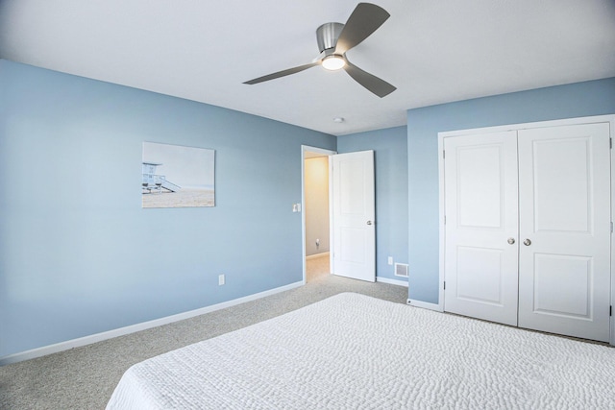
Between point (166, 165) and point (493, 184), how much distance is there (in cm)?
346

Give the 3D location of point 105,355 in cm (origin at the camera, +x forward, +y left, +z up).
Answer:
(256, 167, -125)

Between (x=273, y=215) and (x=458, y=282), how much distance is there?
8.06ft

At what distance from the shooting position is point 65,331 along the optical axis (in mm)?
2648

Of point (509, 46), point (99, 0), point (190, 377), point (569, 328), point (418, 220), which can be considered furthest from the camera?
point (418, 220)

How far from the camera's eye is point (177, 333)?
3006 millimetres

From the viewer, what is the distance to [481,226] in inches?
133

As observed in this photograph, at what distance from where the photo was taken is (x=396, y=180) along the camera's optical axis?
15.8 ft

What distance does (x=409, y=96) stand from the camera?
3344 mm

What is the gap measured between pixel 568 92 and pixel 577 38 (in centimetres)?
103

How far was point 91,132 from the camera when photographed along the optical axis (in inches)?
109

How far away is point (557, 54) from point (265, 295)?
3.89 metres

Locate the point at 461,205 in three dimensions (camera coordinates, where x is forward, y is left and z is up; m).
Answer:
(3.50, -1.74, -0.01)

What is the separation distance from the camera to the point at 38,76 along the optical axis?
253cm

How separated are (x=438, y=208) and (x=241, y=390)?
3.15 metres

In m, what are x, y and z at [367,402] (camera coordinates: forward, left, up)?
(1.05, -0.20, -0.67)

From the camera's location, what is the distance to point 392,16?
1.89 metres

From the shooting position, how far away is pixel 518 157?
3.17m

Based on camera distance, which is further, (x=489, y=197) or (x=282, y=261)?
(x=282, y=261)

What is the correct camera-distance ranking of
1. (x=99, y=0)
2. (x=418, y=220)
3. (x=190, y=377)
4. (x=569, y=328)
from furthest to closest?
1. (x=418, y=220)
2. (x=569, y=328)
3. (x=99, y=0)
4. (x=190, y=377)

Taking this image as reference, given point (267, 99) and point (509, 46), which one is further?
point (267, 99)

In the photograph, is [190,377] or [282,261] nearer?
[190,377]

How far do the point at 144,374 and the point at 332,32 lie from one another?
206 cm
